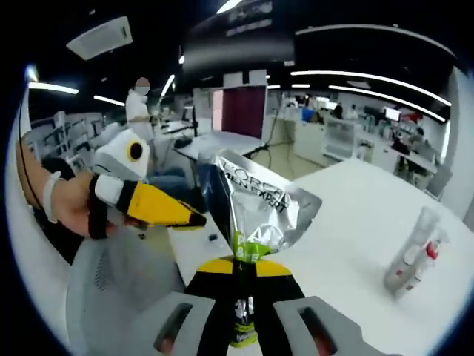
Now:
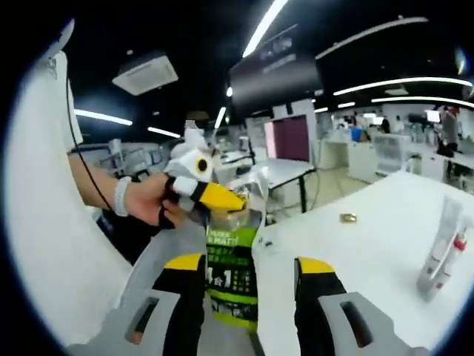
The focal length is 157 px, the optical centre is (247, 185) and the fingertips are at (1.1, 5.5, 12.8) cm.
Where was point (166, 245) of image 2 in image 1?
[94, 259]
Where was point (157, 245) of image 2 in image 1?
[85, 261]
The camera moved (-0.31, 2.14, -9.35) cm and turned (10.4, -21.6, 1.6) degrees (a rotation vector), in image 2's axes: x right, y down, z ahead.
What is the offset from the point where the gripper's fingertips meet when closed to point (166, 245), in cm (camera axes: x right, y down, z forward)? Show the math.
Match in image 1: (94, 259)
Lens distortion: too large to triangulate
Depth by eye ≈ 24.9 cm
Right of the camera ≈ -15.0 cm
Down from the camera ≈ 11.1 cm
Offset = (right, down, depth) − fingertips = (-15.0, 11.1, 24.9) − (1.1, 5.5, 12.8) = (-16.1, 5.6, 12.1) cm
Would the fingertips close on that exact spot? no
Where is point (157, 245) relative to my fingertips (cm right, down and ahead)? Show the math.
Match in image 1: (85, 261)
Lens distortion: too large to triangulate
Depth by eye ≈ 22.9 cm
Right of the camera ≈ -15.8 cm
Down from the camera ≈ 10.6 cm
Offset = (right, down, depth) − fingertips = (-15.8, 10.6, 22.9) − (1.1, 5.5, 12.8) = (-16.9, 5.1, 10.1) cm
Would the fingertips close on that exact spot? no
